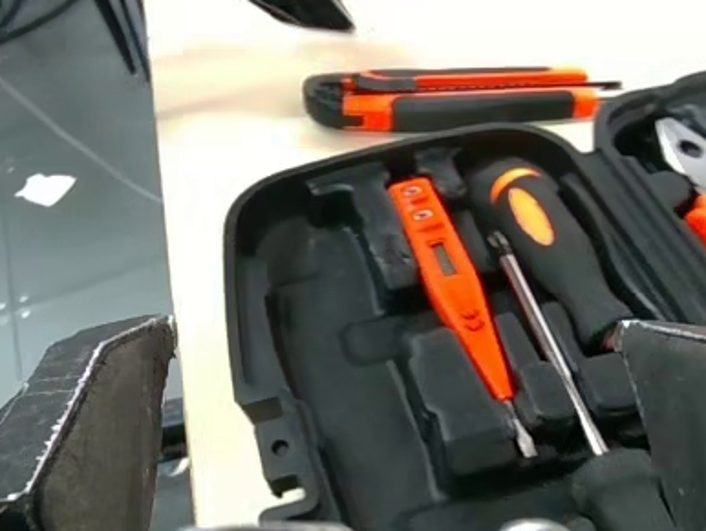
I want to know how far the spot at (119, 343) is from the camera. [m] roughly 0.082 m
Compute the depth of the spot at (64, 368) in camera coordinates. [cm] roughly 7.3 cm
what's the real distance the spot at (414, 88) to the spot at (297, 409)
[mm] roughly 191 mm
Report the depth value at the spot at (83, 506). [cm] roughly 6.5 cm
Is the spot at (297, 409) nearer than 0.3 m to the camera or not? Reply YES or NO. YES
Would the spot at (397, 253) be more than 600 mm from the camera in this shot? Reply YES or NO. NO
